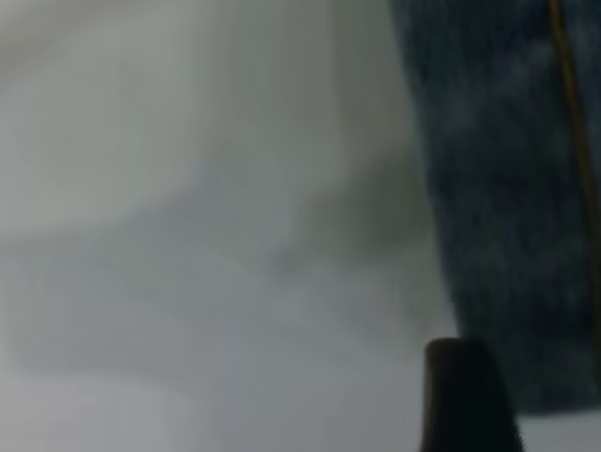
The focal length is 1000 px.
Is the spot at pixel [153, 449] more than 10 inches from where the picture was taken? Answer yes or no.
No
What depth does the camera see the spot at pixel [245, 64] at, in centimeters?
That's 12.1 centimeters.
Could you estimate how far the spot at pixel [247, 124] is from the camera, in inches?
Depth: 4.9 inches.
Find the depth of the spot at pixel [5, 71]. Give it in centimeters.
It's about 12.3 centimeters away.
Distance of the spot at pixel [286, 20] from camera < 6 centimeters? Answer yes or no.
No
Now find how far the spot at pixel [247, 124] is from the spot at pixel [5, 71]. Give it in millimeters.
Roughly 30 millimeters.
